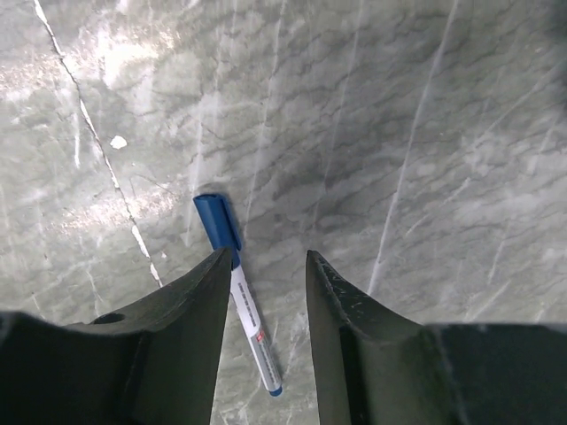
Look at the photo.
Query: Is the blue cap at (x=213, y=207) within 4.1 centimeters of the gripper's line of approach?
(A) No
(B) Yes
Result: (B)
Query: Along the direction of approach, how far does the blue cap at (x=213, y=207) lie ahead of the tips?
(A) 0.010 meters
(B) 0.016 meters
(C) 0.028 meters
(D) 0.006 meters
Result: (C)
